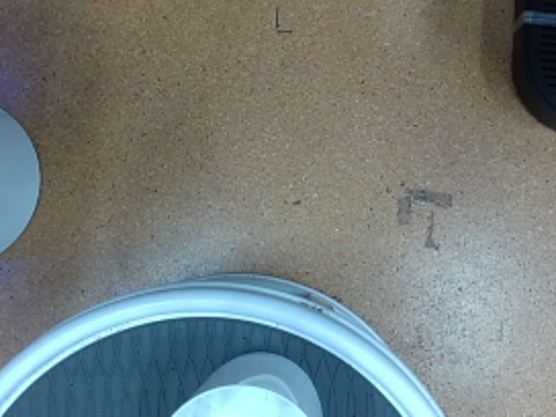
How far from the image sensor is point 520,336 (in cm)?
49.9

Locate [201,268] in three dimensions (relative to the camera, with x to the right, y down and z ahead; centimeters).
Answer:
(-6.3, 5.0, 51.9)

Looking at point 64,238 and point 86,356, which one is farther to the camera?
point 64,238

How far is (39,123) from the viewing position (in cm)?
53.7

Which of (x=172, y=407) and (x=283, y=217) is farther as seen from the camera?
(x=283, y=217)

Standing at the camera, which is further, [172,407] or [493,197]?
[493,197]

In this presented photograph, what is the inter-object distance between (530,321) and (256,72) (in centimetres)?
30.3

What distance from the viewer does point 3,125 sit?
0.51 meters

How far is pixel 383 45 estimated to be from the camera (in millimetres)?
523

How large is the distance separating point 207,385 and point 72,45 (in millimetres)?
371

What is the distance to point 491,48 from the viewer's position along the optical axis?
1.698ft

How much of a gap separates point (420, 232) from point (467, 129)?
0.09 m

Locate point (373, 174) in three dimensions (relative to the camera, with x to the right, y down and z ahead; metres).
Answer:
(0.079, -0.028, 0.516)

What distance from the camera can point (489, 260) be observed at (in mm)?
505

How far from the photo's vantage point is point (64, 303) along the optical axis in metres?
0.53

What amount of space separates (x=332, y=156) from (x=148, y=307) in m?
0.24

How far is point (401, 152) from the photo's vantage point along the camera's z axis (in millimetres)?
516

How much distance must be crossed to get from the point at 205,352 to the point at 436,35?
33.5 centimetres

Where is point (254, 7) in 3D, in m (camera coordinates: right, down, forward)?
(-0.020, -0.170, 0.533)

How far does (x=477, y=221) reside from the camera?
508 mm

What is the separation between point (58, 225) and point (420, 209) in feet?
0.99
